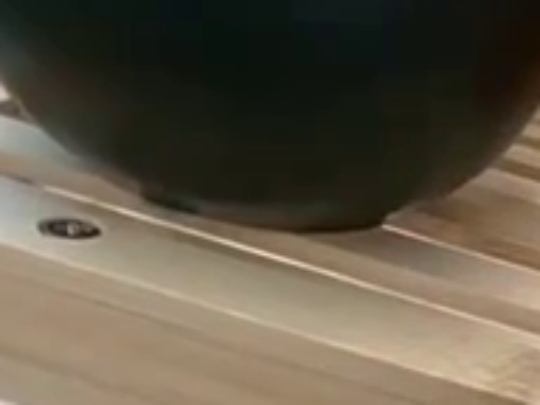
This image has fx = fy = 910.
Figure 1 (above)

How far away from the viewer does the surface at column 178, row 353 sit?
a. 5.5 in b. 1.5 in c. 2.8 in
a.
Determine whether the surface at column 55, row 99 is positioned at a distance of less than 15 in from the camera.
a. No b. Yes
b.
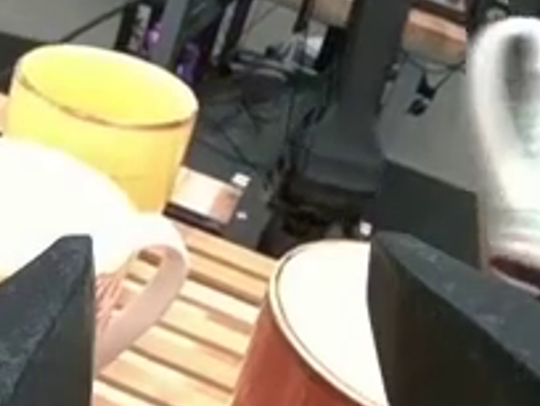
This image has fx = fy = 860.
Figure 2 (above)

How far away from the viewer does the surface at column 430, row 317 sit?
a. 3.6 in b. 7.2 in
a.
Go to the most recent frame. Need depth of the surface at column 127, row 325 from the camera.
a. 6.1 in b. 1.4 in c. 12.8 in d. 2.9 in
c.
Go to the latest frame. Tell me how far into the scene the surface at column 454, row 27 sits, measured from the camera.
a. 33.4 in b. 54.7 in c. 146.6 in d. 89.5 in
d.
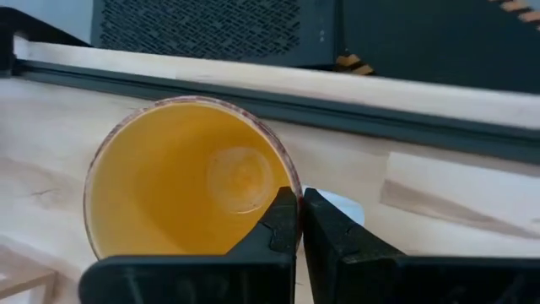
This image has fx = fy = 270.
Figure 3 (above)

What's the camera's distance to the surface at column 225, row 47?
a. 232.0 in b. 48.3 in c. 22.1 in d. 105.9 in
c.
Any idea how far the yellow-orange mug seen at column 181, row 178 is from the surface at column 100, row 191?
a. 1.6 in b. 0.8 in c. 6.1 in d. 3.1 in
a.
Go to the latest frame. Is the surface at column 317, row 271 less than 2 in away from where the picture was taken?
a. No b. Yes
a.
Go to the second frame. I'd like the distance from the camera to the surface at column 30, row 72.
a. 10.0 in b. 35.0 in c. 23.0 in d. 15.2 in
d.
